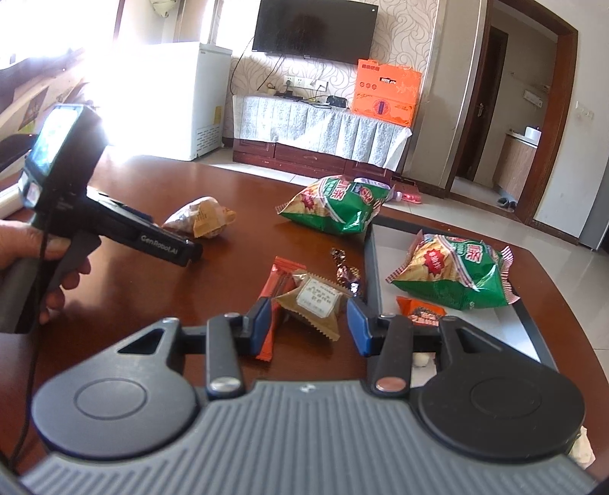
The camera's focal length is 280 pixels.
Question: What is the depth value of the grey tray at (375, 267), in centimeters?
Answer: 26 centimeters

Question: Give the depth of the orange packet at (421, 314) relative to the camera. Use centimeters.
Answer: 23 centimeters

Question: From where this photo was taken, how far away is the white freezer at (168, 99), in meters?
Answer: 1.66 meters

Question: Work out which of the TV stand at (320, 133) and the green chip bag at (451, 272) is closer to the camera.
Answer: the green chip bag

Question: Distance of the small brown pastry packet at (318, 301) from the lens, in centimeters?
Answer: 22 centimeters

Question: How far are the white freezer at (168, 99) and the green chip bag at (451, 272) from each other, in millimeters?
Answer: 2064 millimeters

